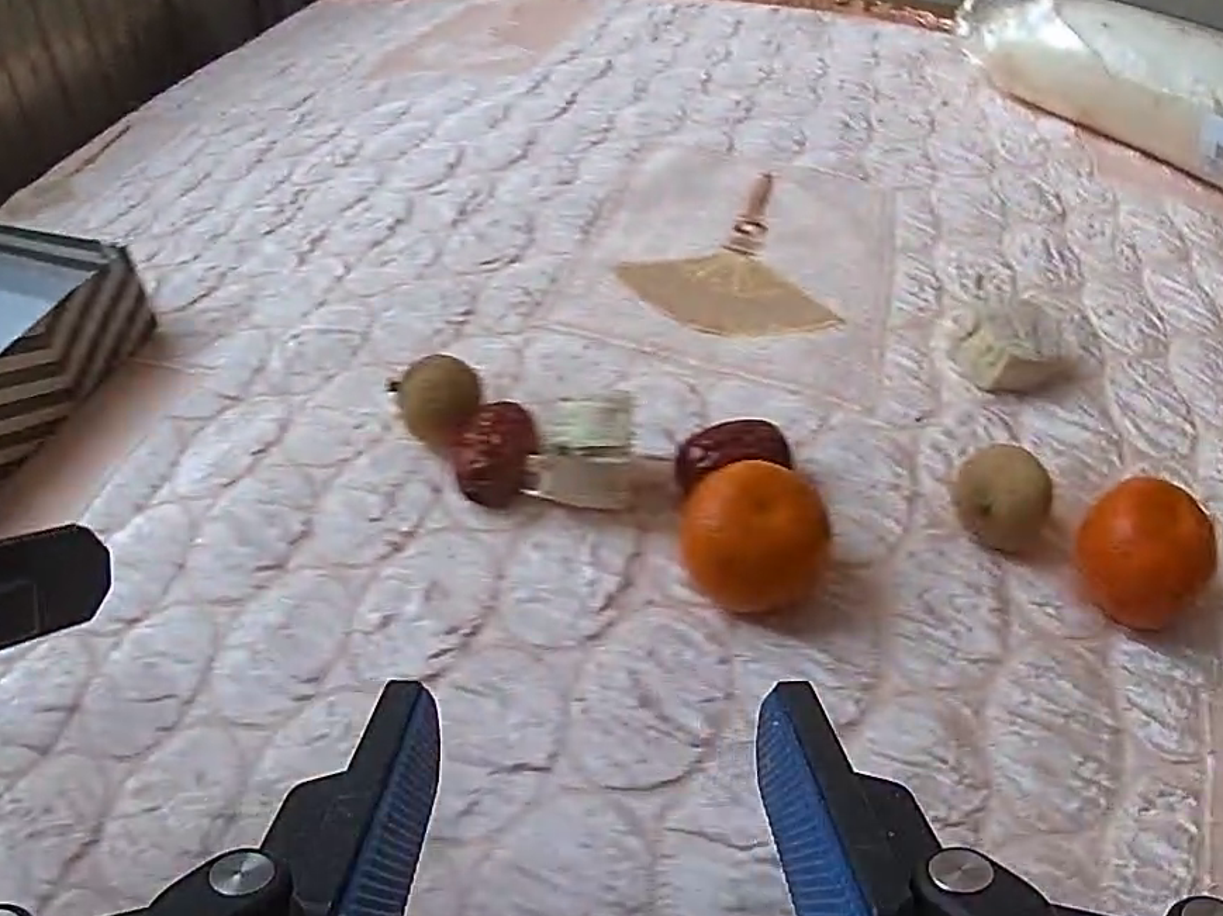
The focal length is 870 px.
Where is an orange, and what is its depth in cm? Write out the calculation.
Position in the image: (753, 526)
Edges: (756, 460), (756, 612)
Size in the image = 612 - 460 = 152 px
Actual size: about 3.2 cm
Depth = focal length * actual size / size in the image = 870 * 3.2 / 152 = 18.3 cm
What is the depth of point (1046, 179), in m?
0.31
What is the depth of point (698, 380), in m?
0.24
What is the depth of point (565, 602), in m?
0.19
